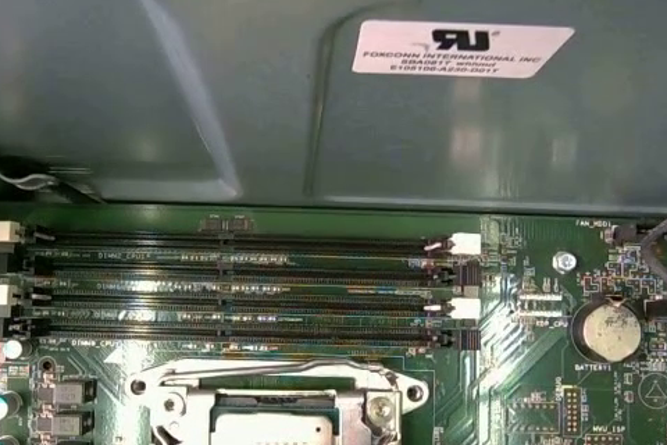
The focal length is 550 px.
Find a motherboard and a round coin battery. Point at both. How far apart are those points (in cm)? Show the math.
Motherboard: pixel (581, 426), depth: about 18.8 cm
Round coin battery: pixel (607, 328), depth: about 18.5 cm
Offset across the image: about 3.5 cm
Depth offset = 18.8 - 18.5 = 0.3 cm
Distance = sqrt(offset across the image^2 + depth offset^2) = sqrt(3.5^2 + 0.3^2) = 3.5 cm
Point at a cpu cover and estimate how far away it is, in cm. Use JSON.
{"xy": [280, 391], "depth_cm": 18.1}
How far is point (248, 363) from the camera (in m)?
0.186
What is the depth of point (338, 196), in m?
0.183
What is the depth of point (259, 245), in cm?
18.9
